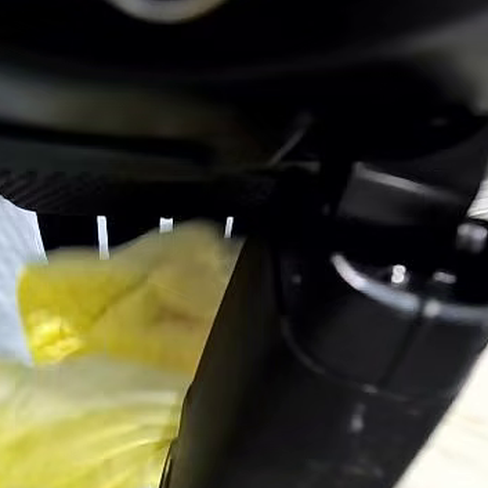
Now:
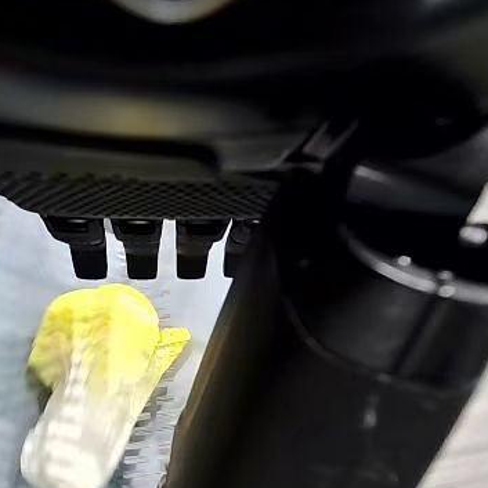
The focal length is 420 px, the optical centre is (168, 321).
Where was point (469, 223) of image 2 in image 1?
on the gripper
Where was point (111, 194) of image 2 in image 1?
on the gripper
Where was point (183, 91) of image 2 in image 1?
on the gripper
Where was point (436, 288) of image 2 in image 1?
on the gripper
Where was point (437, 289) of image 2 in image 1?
on the gripper
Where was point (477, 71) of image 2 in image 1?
on the gripper
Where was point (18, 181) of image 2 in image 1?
on the gripper
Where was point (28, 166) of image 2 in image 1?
on the gripper
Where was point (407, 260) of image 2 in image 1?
on the gripper
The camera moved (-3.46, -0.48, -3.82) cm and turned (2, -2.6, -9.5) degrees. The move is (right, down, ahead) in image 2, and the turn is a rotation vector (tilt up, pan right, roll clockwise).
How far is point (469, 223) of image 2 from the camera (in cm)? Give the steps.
Match in image 1: it moves with the camera, so can't triangulate
Depth by eye ≈ 5.3 cm
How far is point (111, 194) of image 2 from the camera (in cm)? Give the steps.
Match in image 1: it moves with the camera, so can't triangulate
Depth by eye ≈ 7.8 cm
